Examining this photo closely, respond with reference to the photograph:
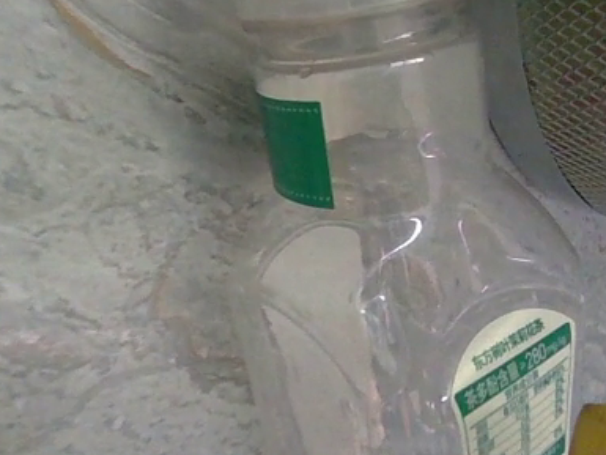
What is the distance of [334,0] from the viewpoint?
9.1 cm

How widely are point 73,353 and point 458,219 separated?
7.9cm

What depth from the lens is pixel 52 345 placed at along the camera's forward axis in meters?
0.119

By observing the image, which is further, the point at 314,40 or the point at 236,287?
the point at 236,287

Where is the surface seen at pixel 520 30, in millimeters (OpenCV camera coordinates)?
(57, -52, 164)

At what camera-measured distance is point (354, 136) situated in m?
0.099

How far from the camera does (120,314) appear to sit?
126mm

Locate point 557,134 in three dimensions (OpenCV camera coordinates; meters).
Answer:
(0.071, -0.026, 0.176)

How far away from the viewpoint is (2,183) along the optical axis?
10.4 centimetres

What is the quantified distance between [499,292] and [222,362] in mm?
68

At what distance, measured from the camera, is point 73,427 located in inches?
4.97

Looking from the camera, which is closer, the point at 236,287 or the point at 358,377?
the point at 358,377

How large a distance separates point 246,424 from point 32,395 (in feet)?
0.185

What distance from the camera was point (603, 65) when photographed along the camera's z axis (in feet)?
0.506

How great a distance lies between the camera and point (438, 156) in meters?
0.103

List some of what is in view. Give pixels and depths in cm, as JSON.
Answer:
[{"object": "green-labelled bottle", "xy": [411, 304], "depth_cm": 10.4}]

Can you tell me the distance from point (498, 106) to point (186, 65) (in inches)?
3.91
